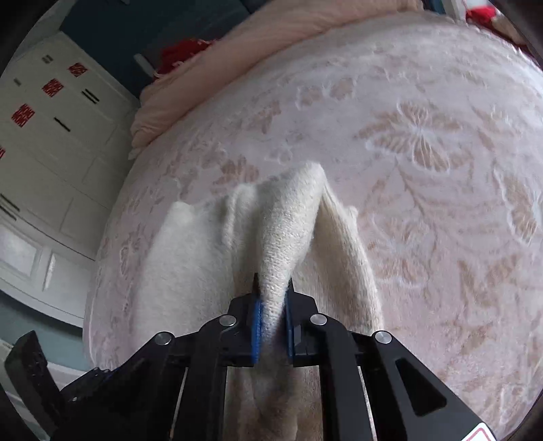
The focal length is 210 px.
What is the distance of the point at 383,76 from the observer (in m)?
0.254

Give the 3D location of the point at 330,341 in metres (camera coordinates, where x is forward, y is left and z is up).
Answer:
(0.065, -0.021, -0.041)

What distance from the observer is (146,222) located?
410 millimetres

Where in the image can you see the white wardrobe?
(51, 136)

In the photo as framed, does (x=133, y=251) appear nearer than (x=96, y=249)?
Yes

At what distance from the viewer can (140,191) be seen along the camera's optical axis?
0.549 metres

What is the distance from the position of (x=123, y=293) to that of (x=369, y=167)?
18.37 inches

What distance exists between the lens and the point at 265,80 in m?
0.475

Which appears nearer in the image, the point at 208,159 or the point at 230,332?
the point at 230,332

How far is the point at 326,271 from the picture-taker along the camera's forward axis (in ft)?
0.457

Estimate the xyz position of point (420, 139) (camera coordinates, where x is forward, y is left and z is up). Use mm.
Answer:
(175, -166, 98)

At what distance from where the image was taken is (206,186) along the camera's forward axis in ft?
1.095

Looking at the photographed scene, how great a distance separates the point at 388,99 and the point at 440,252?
22.9 centimetres

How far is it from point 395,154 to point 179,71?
1.126 meters

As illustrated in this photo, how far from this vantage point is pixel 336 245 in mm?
136

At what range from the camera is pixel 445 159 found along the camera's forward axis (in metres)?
0.151

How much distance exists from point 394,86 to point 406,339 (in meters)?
0.338

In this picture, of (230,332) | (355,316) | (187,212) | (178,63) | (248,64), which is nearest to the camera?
(230,332)
